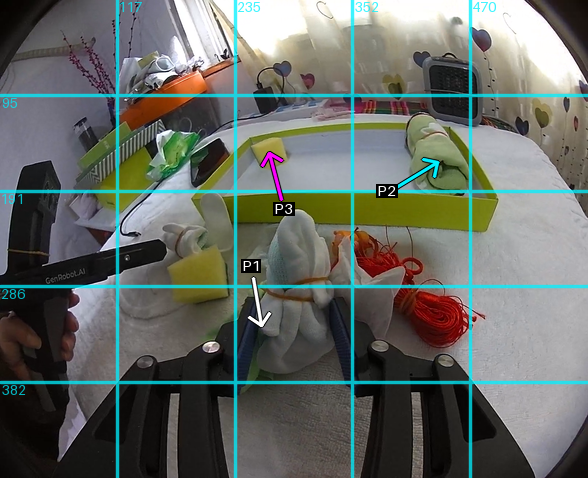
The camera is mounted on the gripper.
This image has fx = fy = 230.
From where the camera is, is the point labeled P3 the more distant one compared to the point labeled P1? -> yes
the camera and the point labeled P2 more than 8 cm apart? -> yes
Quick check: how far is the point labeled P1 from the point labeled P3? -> approximately 22.3 cm
